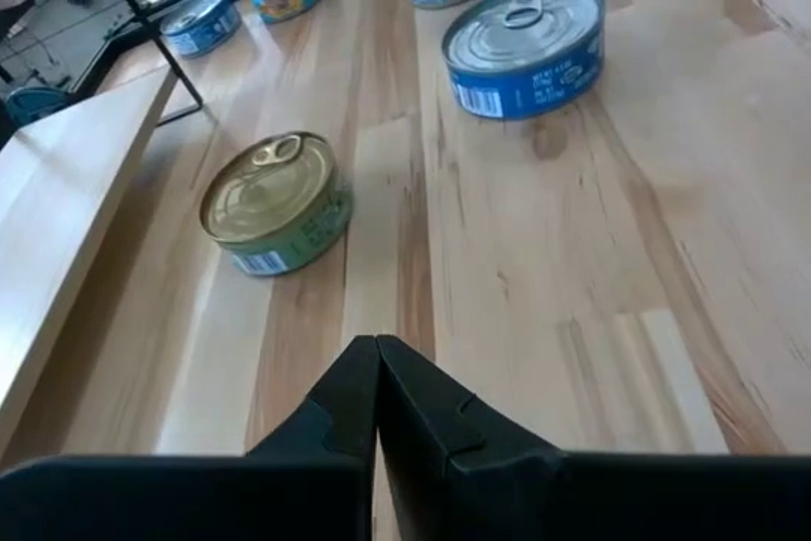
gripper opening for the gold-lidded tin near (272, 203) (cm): 7.4
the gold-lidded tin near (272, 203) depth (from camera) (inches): 10.0
